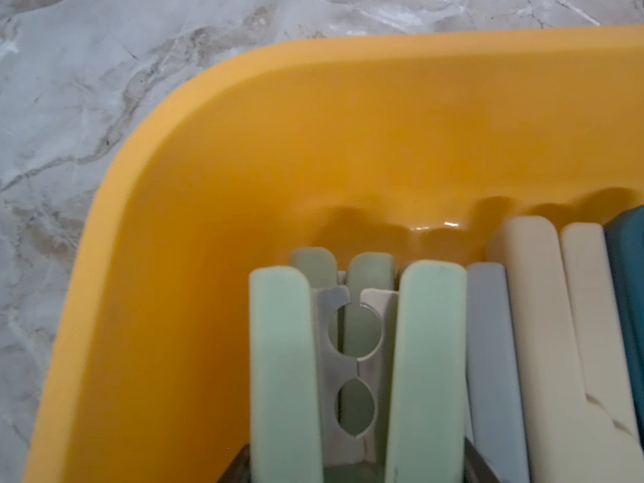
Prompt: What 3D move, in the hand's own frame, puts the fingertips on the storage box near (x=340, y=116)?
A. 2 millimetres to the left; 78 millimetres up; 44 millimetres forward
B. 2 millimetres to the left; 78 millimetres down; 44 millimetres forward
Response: A

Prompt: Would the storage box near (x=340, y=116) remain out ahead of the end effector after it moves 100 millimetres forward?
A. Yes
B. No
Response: B

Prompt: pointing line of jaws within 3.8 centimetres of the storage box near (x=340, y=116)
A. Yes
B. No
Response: B

